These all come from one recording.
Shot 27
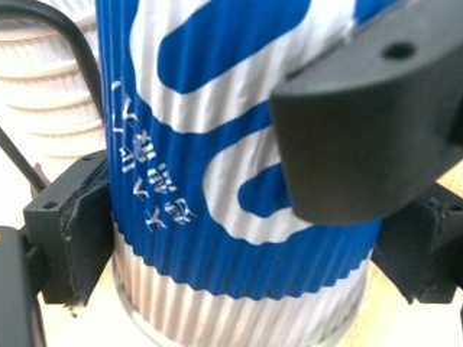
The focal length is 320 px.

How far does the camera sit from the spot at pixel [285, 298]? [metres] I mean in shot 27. From where the picture was taken, the spot at pixel [285, 298] is about 0.07 m away.
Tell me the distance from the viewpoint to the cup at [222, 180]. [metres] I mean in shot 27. The cup at [222, 180] has a depth from the camera of 0.05 m.
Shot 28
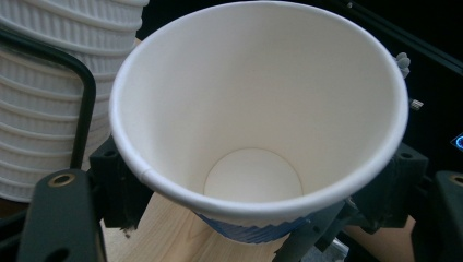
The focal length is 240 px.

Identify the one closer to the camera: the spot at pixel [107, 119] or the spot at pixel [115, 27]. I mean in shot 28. When the spot at pixel [107, 119] and the spot at pixel [115, 27] are compared by distance to the camera, the closer is the spot at pixel [115, 27].
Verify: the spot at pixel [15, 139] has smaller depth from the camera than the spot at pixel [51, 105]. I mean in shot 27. Nope
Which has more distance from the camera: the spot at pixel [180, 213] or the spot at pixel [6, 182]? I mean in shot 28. From the camera's viewpoint, the farther of the spot at pixel [6, 182] and the spot at pixel [180, 213] is the spot at pixel [180, 213].
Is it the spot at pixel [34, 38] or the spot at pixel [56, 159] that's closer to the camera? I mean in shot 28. Weighing the spot at pixel [34, 38] against the spot at pixel [56, 159] for camera distance, the nearer is the spot at pixel [34, 38].
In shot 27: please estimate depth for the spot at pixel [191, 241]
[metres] The spot at pixel [191, 241] appears at a camera distance of 0.06 m.
